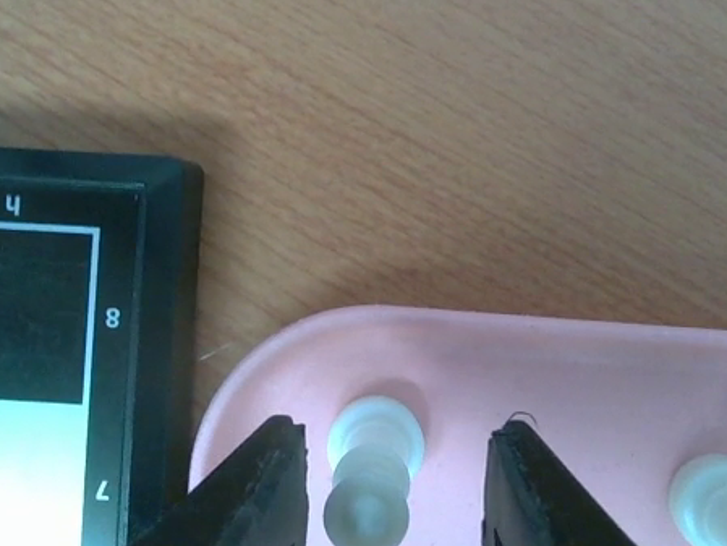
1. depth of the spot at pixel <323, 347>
127 mm or so.
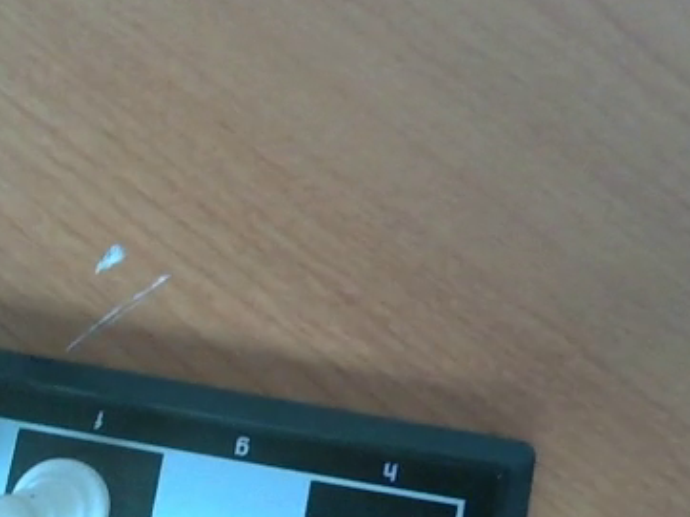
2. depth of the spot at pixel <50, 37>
191 mm or so.
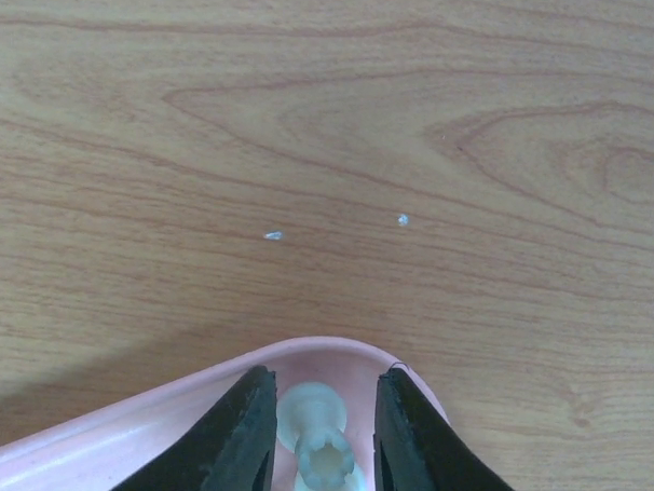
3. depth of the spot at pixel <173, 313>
106 mm or so.
